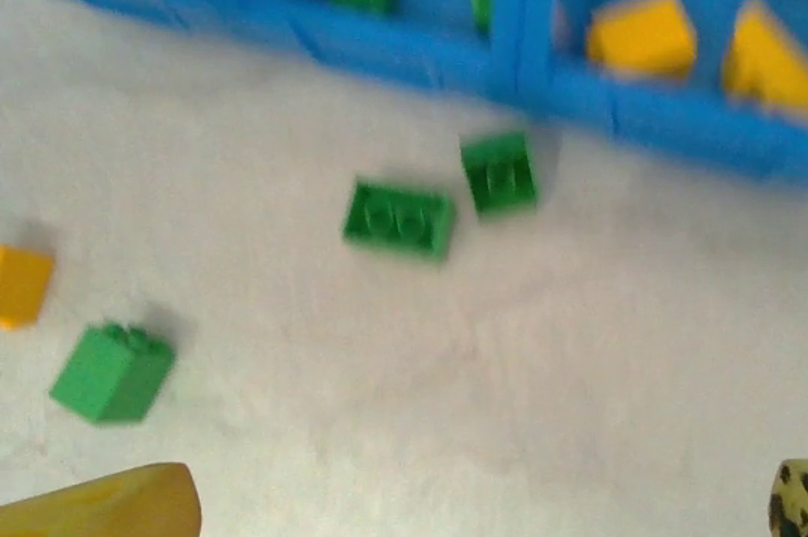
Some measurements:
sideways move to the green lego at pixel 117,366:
Left: 17.1 centimeters.
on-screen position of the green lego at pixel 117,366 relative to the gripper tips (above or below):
Above.
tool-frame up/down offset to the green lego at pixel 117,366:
Down: 9.2 centimeters.
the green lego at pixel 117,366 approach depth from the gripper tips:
16.1 centimeters.
